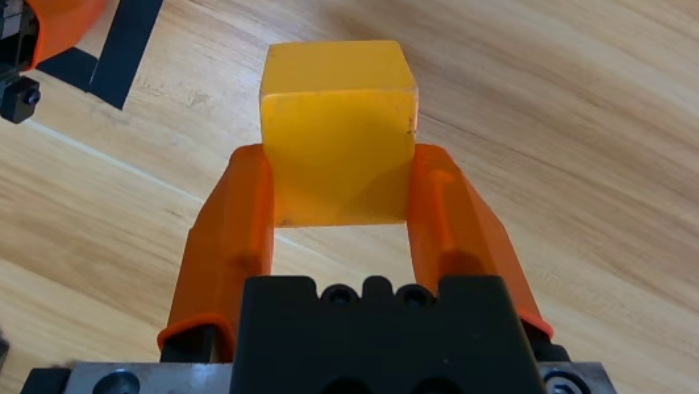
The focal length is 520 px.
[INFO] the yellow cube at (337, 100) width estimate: 3.9 centimetres.
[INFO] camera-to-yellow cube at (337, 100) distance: 12.6 centimetres.
